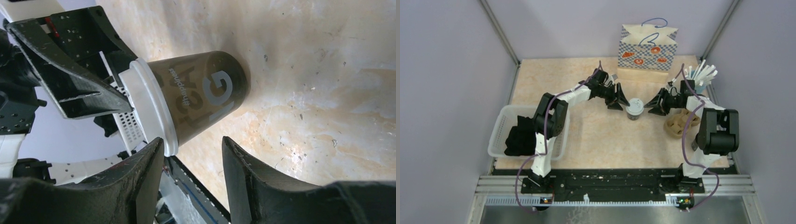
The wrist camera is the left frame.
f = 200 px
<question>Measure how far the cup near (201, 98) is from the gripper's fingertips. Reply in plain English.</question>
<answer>About 0.040 meters.</answer>
